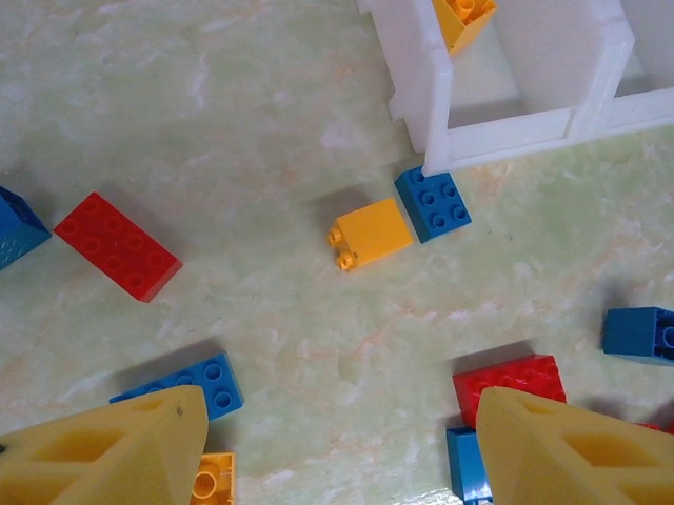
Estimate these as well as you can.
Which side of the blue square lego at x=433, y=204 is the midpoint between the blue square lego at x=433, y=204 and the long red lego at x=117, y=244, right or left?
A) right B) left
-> B) left
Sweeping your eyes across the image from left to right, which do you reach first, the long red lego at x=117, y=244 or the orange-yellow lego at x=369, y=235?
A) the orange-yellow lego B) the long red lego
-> B) the long red lego
